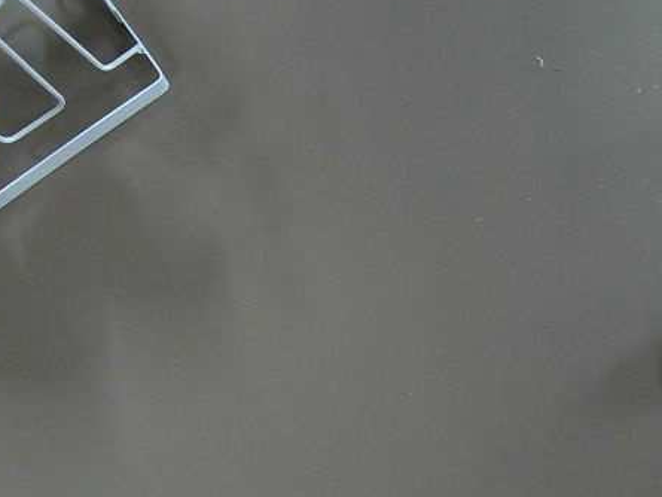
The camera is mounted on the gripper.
the point at <335, 60> observed depth (cm): 42.9
camera-to-point at <128, 482> distance (cm): 38.3
lens-to-cup rack near <29, 180> distance (cm): 41.8
point-to-point distance the cup rack near <29, 180>–the point at <357, 469> (cm): 25.7
est. distance the point at <36, 279> to the point at <258, 453> (cm): 16.7
the point at <128, 482> / the point at <335, 60> distance (cm): 27.6
